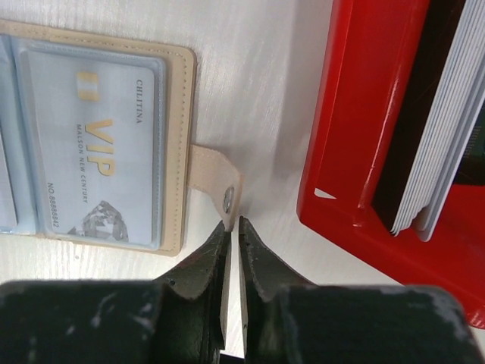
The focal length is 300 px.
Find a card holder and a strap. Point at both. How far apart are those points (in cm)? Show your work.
Card holder: at (96, 108), depth ~ 12.9 cm
Strap: at (214, 176), depth ~ 14.3 cm
Difference in the image plane ~ 5.8 cm
Depth difference = 14.3 - 12.9 = 1.4 cm
Straight-line distance = sqrt(difference in the image plane**2 + depth difference**2) = sqrt(5.8**2 + 1.4**2) = 6.0 cm
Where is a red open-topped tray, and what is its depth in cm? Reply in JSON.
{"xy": [374, 34], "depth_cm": 8.7}
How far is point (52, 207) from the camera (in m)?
0.147
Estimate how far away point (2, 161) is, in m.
0.138
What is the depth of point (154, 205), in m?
0.149
